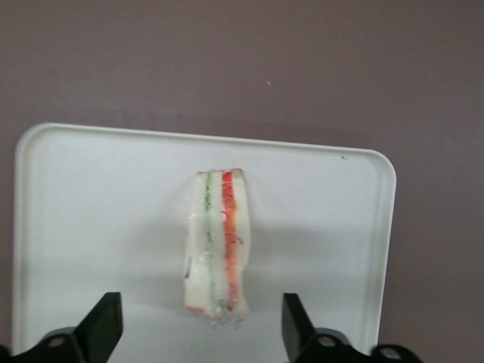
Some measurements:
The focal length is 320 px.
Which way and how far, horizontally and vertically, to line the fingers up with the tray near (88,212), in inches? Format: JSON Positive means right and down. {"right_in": -4.9, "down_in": -0.6}
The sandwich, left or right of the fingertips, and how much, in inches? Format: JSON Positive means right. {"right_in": 0.2}
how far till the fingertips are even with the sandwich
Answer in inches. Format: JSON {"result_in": 4.9}
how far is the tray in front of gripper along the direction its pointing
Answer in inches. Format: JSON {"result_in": 6.1}
